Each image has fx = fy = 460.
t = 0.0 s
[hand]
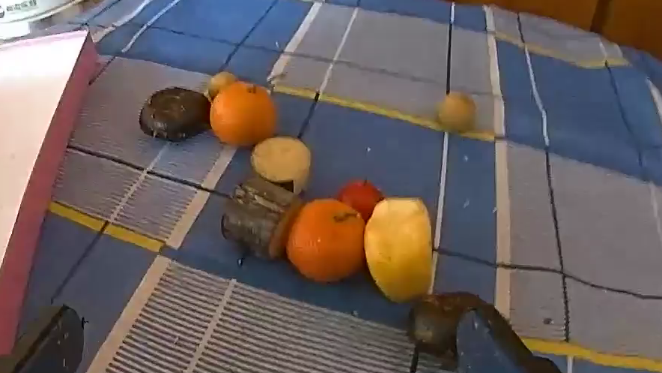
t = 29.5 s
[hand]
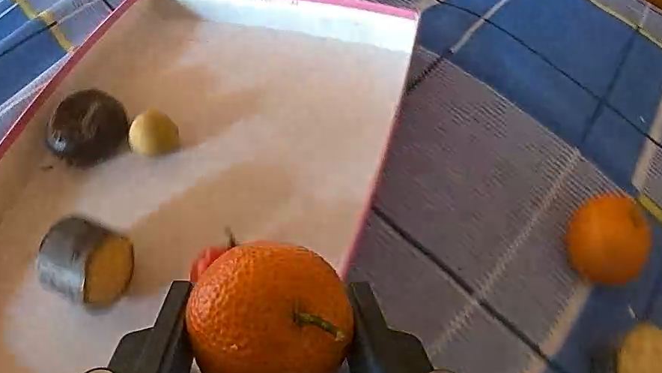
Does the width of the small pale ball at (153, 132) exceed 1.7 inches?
No.
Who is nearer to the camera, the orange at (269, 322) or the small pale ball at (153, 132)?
The orange.
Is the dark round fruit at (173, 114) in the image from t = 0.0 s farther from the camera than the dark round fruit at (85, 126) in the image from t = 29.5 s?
Yes.
